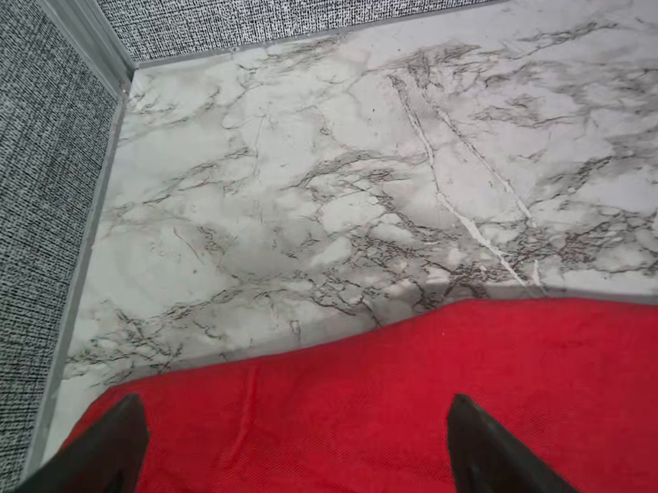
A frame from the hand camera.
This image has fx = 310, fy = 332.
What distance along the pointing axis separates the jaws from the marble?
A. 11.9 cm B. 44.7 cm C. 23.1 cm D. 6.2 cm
C
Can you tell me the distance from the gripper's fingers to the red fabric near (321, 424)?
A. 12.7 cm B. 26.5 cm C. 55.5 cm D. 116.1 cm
A
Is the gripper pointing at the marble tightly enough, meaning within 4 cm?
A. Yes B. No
B
